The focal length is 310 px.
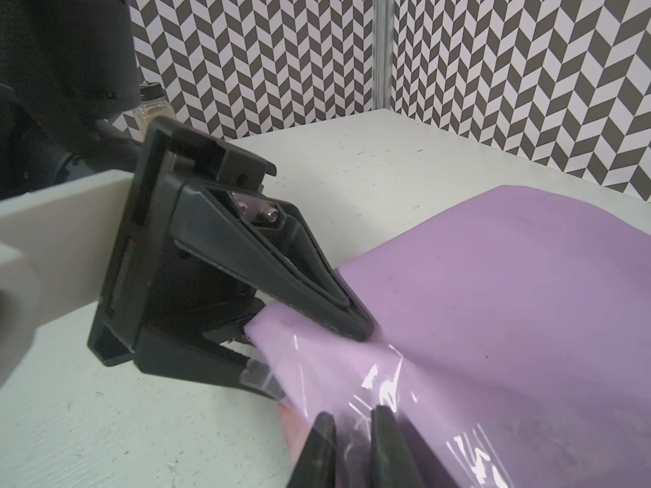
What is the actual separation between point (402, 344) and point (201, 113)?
610mm

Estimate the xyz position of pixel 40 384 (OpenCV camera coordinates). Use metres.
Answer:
(-0.189, 0.088, 0.213)

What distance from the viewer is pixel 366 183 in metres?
0.437

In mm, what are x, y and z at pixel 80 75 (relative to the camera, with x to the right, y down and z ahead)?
(-101, -65, 136)

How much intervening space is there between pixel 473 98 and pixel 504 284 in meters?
0.489

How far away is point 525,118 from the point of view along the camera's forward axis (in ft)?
1.494

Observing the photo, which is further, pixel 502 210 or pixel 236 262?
pixel 502 210

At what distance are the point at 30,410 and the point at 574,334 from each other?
0.987ft

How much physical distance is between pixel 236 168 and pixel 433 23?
0.595 metres

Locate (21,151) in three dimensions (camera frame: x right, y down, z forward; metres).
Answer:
(-0.136, -0.038, 0.147)

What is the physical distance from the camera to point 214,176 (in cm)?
13.2

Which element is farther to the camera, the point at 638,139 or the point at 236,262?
the point at 638,139

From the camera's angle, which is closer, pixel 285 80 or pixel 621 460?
pixel 621 460

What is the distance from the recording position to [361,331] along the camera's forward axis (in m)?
0.112

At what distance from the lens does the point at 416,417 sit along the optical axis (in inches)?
3.53

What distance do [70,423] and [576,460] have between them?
0.252 m

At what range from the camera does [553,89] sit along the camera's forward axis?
0.412 meters

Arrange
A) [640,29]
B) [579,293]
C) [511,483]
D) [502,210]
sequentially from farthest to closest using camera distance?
[640,29]
[502,210]
[579,293]
[511,483]

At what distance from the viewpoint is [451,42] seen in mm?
539

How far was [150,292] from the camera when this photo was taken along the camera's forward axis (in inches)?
4.61

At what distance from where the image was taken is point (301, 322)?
11.9 centimetres

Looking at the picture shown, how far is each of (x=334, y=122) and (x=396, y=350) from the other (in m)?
0.656

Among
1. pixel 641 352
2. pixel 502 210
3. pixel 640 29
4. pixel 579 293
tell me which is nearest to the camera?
pixel 641 352
